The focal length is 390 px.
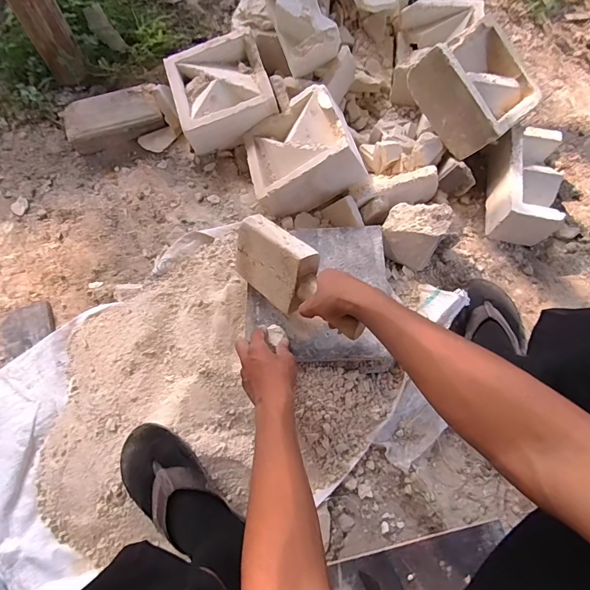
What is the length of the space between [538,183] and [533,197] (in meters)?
0.026

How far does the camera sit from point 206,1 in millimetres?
1084

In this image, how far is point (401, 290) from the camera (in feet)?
2.413

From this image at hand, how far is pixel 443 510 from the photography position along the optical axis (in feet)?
1.997

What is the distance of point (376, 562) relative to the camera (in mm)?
485

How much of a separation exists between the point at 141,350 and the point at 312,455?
13.20 inches

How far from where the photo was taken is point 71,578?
58.3 centimetres

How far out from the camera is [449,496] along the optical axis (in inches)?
24.44

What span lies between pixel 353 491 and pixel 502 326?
14.42 inches

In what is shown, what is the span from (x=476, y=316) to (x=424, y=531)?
0.352m

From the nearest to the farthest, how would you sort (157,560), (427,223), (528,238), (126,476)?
1. (157,560)
2. (126,476)
3. (427,223)
4. (528,238)

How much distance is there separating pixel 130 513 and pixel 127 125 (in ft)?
2.492

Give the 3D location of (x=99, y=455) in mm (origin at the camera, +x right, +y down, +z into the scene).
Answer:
(-312, 257, 619)

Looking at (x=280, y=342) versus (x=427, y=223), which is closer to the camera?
(x=280, y=342)

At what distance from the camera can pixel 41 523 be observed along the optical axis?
0.608m

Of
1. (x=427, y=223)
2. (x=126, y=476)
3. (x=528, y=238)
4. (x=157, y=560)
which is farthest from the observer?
(x=528, y=238)

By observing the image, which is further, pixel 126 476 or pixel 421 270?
pixel 421 270

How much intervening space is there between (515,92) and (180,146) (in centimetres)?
70.3

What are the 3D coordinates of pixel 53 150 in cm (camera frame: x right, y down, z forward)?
(-56.1, -33.6, 90.1)

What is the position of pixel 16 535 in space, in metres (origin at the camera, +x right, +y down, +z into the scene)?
(-0.431, 0.371, 0.597)

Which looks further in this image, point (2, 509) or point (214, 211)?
point (214, 211)

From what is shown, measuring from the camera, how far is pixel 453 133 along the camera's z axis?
76.1 cm

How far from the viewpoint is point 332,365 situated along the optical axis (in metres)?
0.653
